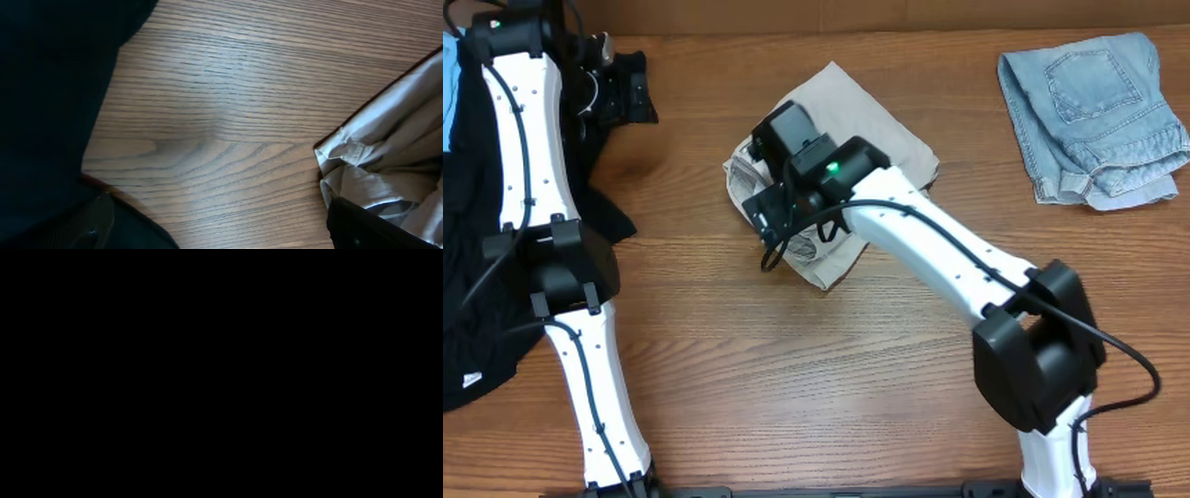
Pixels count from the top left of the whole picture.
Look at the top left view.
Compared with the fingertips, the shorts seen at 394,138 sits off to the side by 0.17 m to the right.
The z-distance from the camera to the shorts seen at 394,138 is 0.22 m.
